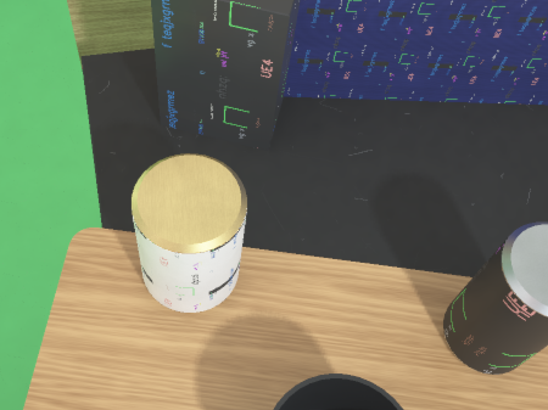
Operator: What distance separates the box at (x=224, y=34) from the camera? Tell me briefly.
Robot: Along the camera's viewing axis, the box at (x=224, y=34) is 0.479 m out.
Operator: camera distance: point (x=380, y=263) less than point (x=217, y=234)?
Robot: no
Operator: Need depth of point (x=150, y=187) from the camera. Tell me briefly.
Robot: Point (x=150, y=187) appears at a camera distance of 0.429 m.
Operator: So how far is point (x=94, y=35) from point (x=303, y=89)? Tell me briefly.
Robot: Point (x=303, y=89) lies at a distance from point (x=94, y=35) of about 0.294 m.
